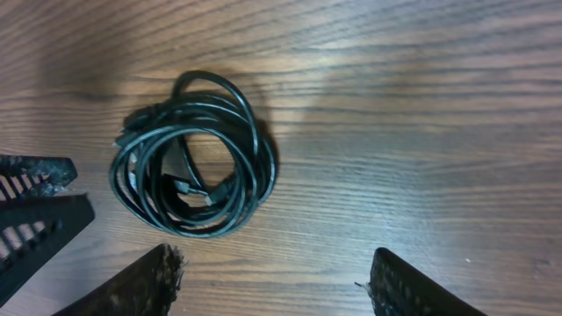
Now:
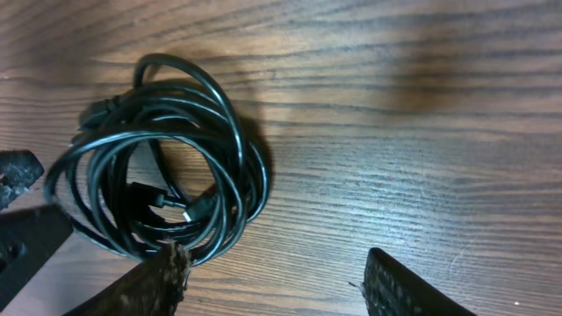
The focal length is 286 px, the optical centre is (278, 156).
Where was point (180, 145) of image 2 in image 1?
[204, 143]
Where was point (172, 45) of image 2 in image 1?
[203, 64]
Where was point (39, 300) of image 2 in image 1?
[54, 300]
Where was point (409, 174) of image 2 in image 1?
[382, 159]
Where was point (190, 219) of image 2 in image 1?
[211, 203]
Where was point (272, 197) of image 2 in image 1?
[278, 183]
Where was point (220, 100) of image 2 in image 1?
[243, 104]
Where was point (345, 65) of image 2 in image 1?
[333, 79]
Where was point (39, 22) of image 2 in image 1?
[97, 48]
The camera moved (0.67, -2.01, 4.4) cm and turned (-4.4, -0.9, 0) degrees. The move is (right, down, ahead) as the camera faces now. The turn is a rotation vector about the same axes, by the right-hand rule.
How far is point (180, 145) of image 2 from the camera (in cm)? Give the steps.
Same point in image 1: (204, 143)
Lens distortion: small
Without the rotation = (204, 143) rotated by (4.4, 0.9, 0) degrees = (208, 121)
Disparity in x = 208 − 180 = 28 px
Pixels from centre = 208 − 278 = -70 px
Depth = (focal length × move right − pixels from centre × move ahead) / disparity = (286 × 0.67 − (-70) × 4.4) / 28 = (191.62 − (-308)) / 28 = 499.62 / 28 = 17.8 cm
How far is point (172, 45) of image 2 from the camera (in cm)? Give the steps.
Same point in image 1: (203, 64)
Lens distortion: small
Without the rotation = (203, 64) rotated by (4.4, 0.9, 0) degrees = (206, 40)
Disparity in x = 206 − 172 = 34 px
Pixels from centre = 206 − 278 = -72 px
Depth = (focal length × move right − pixels from centre × move ahead) / disparity = (286 × 0.67 − (-72) × 4.4) / 34 = (191.62 − (-316.8)) / 34 = 508.42 / 34 = 15.0 cm
